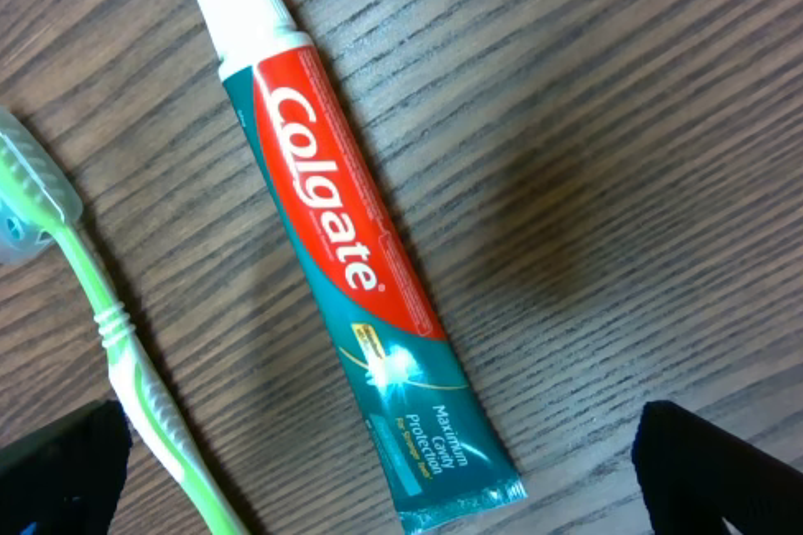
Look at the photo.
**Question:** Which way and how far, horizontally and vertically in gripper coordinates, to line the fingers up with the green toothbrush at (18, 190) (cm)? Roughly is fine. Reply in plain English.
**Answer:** To line the gripper up with the green toothbrush at (18, 190) in its own frame, it should move 9 cm to the left and 3 cm up.

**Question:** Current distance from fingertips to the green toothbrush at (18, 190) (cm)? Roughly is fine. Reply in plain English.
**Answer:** The green toothbrush at (18, 190) sits 10 cm from the gripper's fingertips.

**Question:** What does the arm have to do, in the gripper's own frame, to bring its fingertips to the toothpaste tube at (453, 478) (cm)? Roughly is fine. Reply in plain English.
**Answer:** In the end effector's own frame, reaching the toothpaste tube at (453, 478) takes a move of 2 cm to the right, 4 cm down and 3 cm forward.

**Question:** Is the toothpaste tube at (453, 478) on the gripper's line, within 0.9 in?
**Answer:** no

